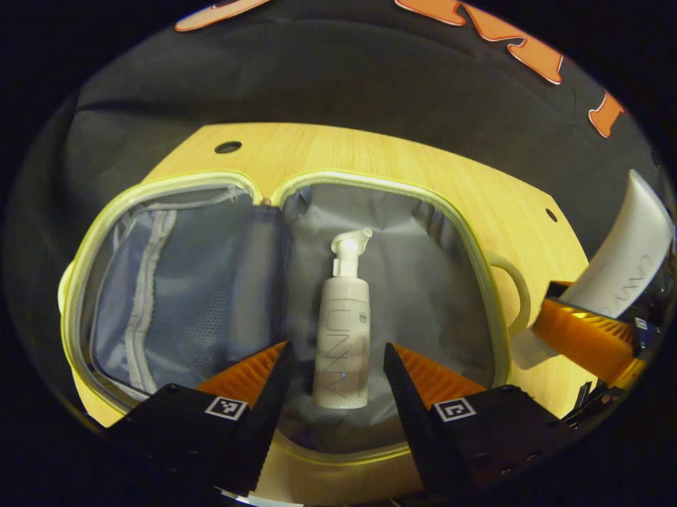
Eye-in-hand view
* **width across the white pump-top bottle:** 46 millimetres
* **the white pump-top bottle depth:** 195 millimetres
